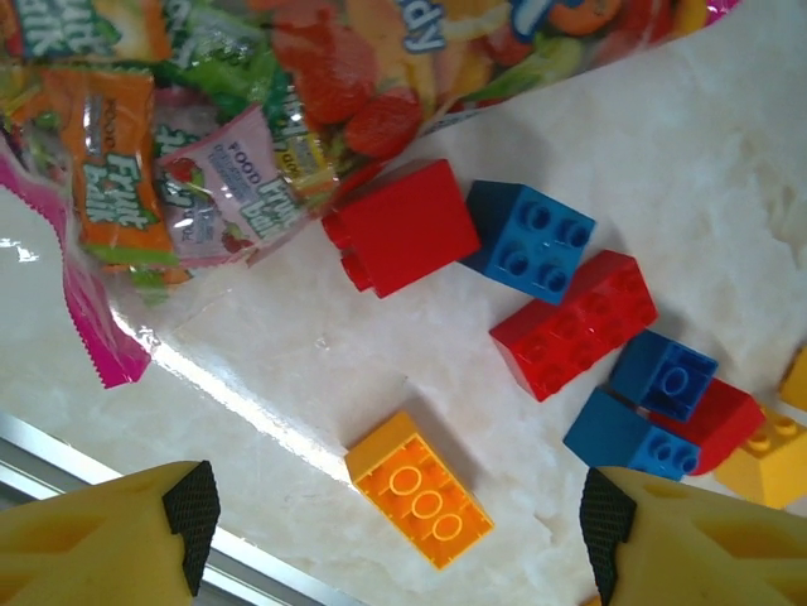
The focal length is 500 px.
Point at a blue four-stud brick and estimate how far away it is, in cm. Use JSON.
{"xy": [536, 240], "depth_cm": 16.3}
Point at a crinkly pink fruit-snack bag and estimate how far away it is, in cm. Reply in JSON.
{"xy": [189, 152], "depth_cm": 12.2}
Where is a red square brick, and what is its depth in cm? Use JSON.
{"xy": [401, 225], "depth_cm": 15.6}
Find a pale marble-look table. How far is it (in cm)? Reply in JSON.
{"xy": [656, 114], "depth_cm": 20.4}
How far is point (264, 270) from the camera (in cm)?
18.0
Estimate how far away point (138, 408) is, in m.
0.182
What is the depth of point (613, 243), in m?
0.215
